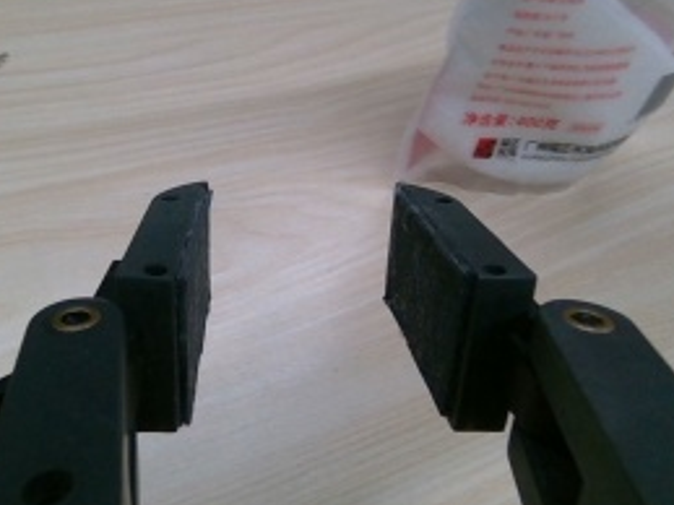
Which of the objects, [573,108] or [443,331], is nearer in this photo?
[443,331]

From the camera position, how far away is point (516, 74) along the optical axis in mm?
201

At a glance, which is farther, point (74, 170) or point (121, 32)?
point (121, 32)

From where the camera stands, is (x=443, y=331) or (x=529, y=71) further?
(x=529, y=71)

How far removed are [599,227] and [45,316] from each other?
23.1cm

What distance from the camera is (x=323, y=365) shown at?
7.18 inches

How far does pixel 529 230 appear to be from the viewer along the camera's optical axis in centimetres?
24.0

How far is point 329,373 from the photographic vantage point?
181 millimetres

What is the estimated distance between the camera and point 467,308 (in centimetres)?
8.4

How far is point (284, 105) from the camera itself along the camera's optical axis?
26.1 cm

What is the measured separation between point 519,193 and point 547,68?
64 mm

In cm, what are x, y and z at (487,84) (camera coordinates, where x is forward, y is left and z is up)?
(20.4, -5.2, 5.9)

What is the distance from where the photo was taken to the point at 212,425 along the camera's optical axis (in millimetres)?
163

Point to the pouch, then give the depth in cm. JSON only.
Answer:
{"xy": [576, 53], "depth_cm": 19.8}

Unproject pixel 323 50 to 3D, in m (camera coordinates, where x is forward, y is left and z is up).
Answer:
(0.297, 0.007, 0.107)

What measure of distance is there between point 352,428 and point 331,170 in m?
0.111

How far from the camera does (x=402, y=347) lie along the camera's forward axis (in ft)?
0.631

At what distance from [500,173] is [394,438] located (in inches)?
4.75
